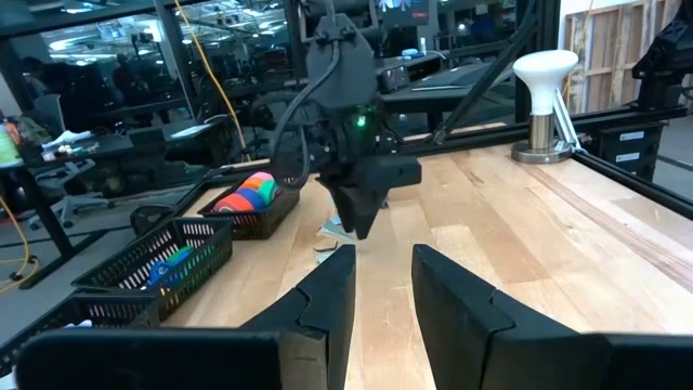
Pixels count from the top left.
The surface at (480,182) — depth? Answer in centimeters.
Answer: Roughly 57.4 cm
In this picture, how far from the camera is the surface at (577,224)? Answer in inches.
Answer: Roughly 16.5 in
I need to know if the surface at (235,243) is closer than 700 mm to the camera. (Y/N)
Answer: Y
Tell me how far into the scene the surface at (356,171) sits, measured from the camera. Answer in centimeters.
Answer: Roughly 36.1 cm
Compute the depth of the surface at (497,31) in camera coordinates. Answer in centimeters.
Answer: Roughly 323.6 cm
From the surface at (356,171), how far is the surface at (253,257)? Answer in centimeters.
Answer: Roughly 20.5 cm
